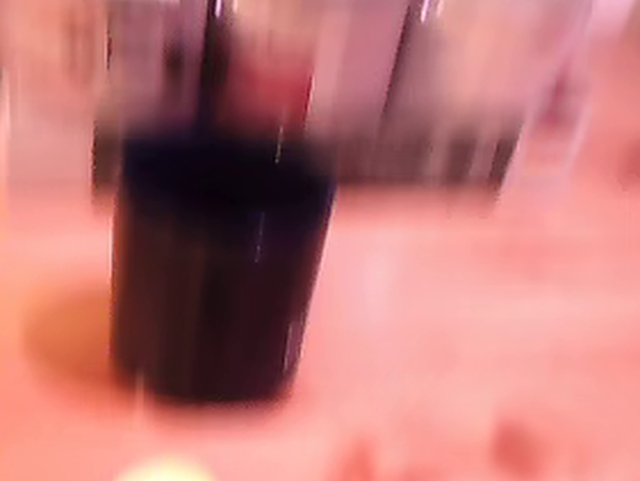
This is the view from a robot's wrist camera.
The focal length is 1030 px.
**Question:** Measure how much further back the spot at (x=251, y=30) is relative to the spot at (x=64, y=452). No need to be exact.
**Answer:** 11 cm

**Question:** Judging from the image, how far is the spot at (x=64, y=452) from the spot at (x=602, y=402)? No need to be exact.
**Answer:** 23 cm

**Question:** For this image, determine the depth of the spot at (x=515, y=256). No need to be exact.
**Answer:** 52 cm

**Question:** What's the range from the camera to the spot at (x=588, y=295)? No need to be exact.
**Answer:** 50 cm

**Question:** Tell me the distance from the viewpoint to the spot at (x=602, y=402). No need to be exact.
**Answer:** 44 cm

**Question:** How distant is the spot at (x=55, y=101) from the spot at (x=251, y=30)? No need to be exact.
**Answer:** 9 cm

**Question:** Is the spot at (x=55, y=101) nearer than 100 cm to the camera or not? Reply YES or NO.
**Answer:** YES

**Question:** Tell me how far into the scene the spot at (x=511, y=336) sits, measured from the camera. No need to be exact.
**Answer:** 47 cm

